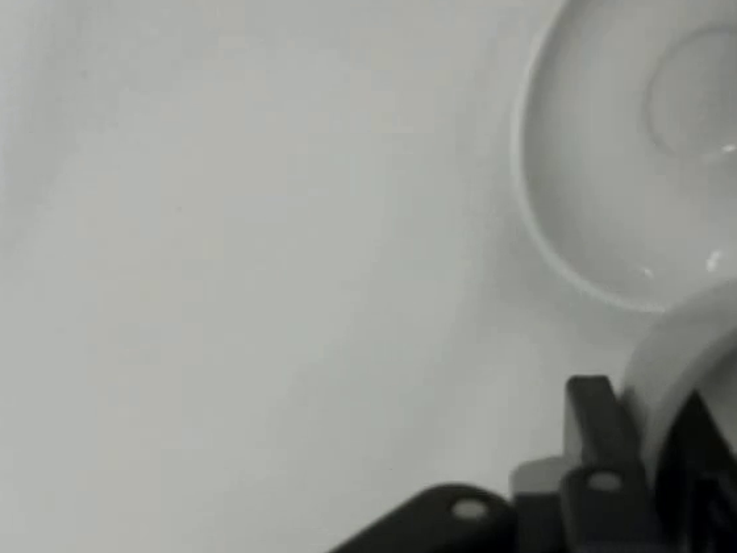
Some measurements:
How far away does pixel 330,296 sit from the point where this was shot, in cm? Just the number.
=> 26.6
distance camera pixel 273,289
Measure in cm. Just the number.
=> 26.0
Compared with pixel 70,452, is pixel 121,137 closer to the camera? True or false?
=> True.
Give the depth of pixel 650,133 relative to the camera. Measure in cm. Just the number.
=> 25.8
